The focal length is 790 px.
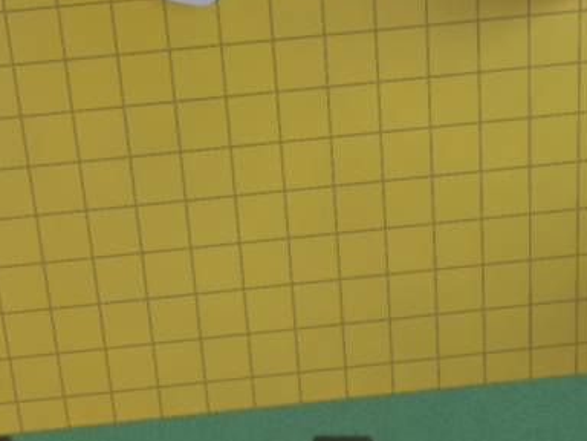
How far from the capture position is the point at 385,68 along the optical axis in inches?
14.03

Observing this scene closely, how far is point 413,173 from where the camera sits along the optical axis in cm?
37.1

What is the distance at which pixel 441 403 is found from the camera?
1.441m

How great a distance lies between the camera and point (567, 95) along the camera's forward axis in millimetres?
370

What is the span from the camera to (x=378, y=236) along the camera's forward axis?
14.88 inches

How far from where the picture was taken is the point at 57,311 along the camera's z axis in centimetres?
36.9

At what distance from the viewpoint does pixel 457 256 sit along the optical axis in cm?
38.5

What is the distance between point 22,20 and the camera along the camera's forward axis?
1.088 ft

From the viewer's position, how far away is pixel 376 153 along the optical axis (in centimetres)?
36.7
